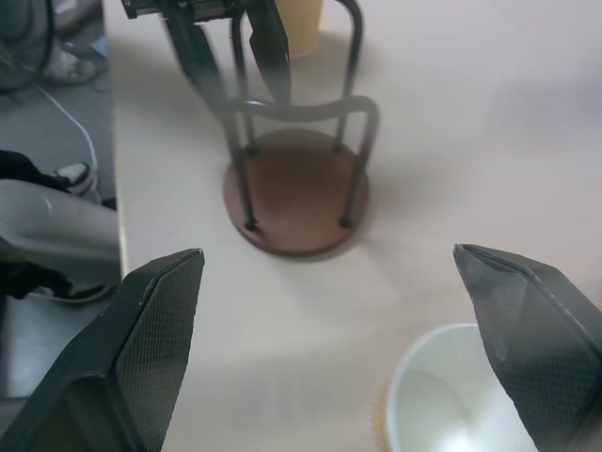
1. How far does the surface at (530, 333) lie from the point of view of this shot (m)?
0.070
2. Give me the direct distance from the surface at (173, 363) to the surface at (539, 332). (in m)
0.072
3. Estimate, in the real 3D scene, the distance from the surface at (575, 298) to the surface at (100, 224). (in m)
0.448
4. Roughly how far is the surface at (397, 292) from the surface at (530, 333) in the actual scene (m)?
0.181
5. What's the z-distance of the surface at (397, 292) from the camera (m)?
0.249
